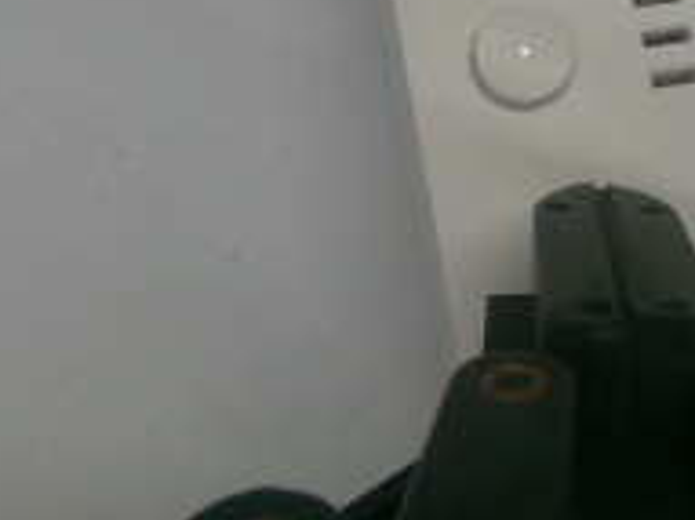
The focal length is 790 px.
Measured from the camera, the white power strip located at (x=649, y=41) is 11.8 cm away.
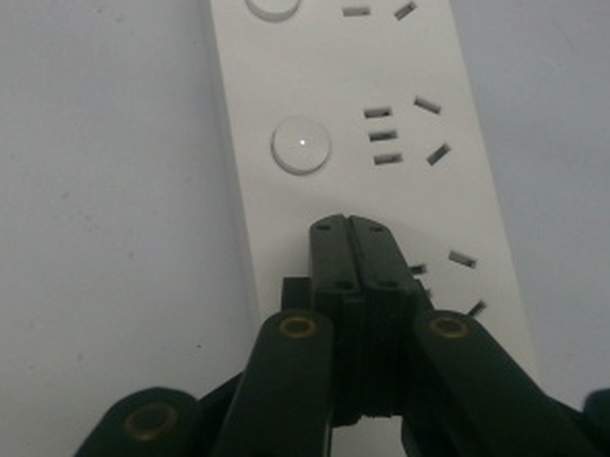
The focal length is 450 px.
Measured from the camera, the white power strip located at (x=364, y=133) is 12.4 cm away.
